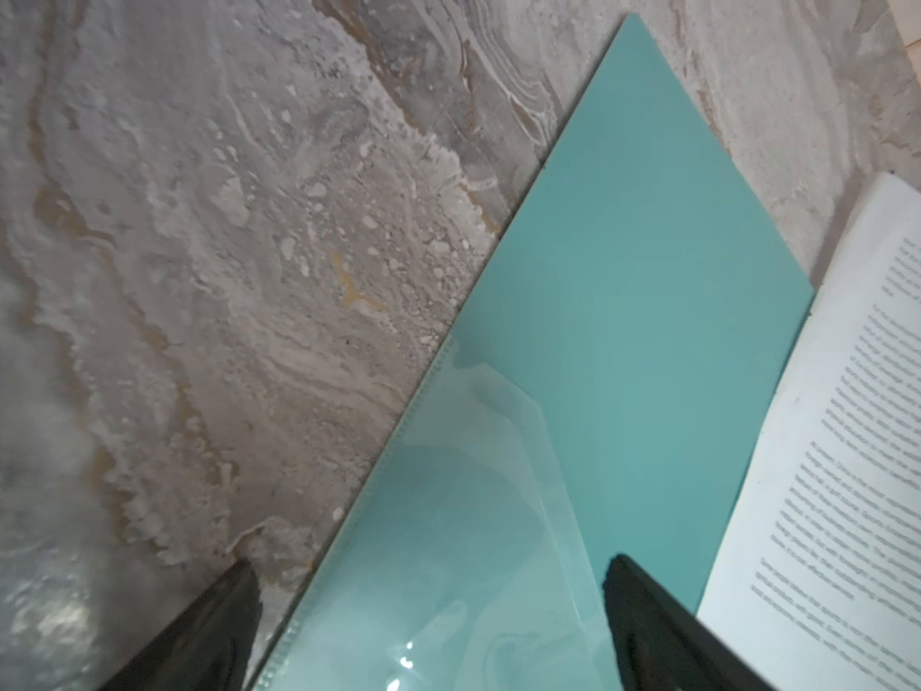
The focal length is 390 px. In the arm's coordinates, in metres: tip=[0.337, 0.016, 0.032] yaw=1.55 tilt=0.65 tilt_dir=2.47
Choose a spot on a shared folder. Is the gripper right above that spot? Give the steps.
Shared folder: at (570, 447)
Going straight down, the gripper lands at: (396, 548)
Offset right in the picture ≈ 0.067 m
Offset up in the picture ≈ 0.021 m
Picture right, in the arm's axes = (cos(yaw), sin(yaw)) = (cos(1.55), sin(1.55)) = (0.021, 1.000)
Picture up, in the arm's axes = (-sin(yaw), cos(yaw)) = (-1.000, 0.021)
Move = offset right · picture right + offset up · picture up = 0.067 · (0.021, 1.000) + 0.021 · (-1.000, 0.021) = (-0.020, 0.067) m
New position = tip + move = (0.337, 0.016) + (-0.020, 0.067) = (0.317, 0.083) m
Length of the move = √((-0.020)² + 0.067²) = 0.070 m
Lined up (within 0.02 m)? 0.070 ≥ 0.02, so no
